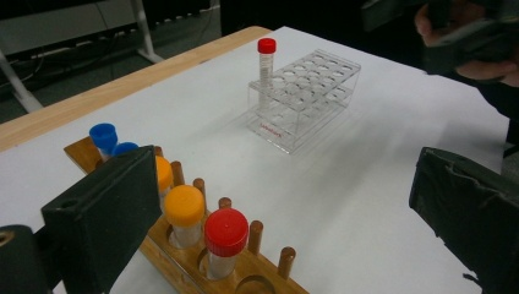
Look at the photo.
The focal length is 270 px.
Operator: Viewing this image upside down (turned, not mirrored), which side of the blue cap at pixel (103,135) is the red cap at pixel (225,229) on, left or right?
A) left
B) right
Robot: A
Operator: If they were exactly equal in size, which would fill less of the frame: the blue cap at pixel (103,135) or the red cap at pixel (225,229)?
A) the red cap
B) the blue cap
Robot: B
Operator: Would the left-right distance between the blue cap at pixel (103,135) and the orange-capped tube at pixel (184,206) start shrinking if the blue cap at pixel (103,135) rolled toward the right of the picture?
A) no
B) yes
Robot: B
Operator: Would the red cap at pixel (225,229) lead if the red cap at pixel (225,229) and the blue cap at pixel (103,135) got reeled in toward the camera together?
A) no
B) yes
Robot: B
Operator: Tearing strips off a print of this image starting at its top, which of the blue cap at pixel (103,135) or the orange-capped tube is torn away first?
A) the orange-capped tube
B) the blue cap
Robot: B
